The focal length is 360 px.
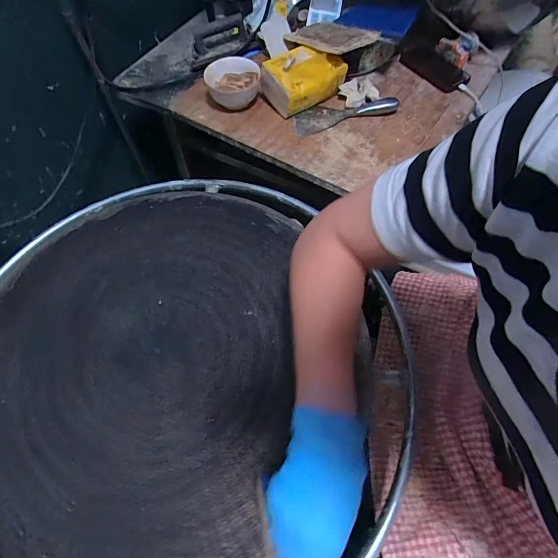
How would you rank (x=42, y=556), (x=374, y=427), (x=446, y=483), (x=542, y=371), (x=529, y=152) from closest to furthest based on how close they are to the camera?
(x=529, y=152)
(x=542, y=371)
(x=42, y=556)
(x=446, y=483)
(x=374, y=427)

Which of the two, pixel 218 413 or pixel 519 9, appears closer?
pixel 218 413

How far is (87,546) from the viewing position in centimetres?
39.4

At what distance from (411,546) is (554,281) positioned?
0.403m

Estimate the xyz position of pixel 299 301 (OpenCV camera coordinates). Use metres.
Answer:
(0.021, 0.024, 0.377)

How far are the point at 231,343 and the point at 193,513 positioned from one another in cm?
20.2

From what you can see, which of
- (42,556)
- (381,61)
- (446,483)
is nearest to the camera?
(42,556)

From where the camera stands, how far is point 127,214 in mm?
627

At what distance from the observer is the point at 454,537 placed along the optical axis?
17.42 inches

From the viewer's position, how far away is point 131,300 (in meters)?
0.549

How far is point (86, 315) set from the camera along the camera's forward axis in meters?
0.537

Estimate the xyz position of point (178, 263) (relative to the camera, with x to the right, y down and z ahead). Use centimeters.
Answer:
(-16.1, -2.6, 57.3)

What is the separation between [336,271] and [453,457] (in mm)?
328

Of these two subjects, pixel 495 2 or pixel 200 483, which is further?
pixel 495 2

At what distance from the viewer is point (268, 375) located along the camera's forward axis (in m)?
0.480

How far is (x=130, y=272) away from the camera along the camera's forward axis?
57.2cm

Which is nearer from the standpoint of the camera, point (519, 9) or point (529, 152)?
point (529, 152)

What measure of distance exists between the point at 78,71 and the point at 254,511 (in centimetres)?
101.2

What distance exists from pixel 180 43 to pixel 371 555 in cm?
113.9

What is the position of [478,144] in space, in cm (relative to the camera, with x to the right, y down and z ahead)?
(13.8, -9.3, 24.7)

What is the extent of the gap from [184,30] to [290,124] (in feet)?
1.624

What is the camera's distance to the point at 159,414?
459 mm

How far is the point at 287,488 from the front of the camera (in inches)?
12.15
